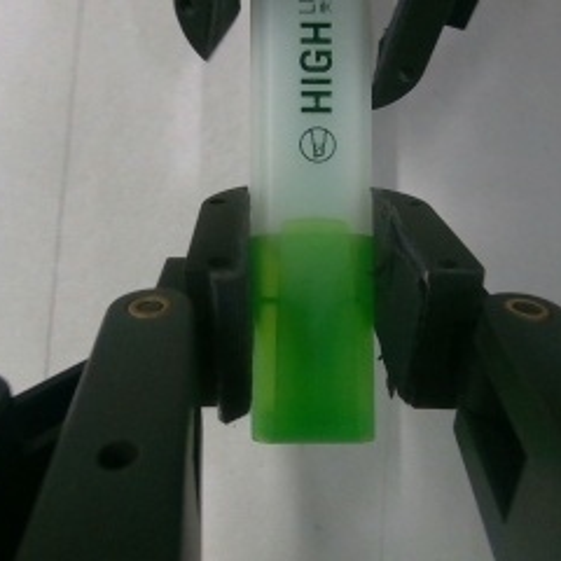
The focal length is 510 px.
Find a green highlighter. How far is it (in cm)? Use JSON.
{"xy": [312, 38], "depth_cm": 9.0}
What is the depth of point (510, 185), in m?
0.128
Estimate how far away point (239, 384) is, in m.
0.084
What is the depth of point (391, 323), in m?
0.089
